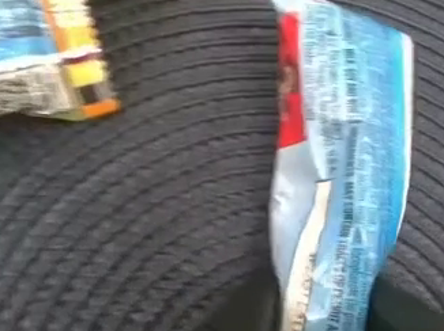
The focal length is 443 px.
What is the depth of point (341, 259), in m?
0.10
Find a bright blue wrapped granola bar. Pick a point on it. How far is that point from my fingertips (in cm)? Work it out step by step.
Where the fingertips would meet: pixel (309, 283), depth ~ 10.9 cm
Bright blue wrapped granola bar: pixel (336, 193), depth ~ 9.8 cm
Forward = object depth - fingertip depth = 9.8 - 10.9 = -1.1 cm
Right of the fingertips ~ 0.5 cm
Down from the fingertips ~ -2.2 cm
Straight-line distance = sqrt(forward**2 + right**2 + down**2) = sqrt((-1.1)**2 + 0.5**2 + (-2.2)**2) = 2.5 cm
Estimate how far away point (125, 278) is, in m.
0.11
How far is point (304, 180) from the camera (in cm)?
10.0
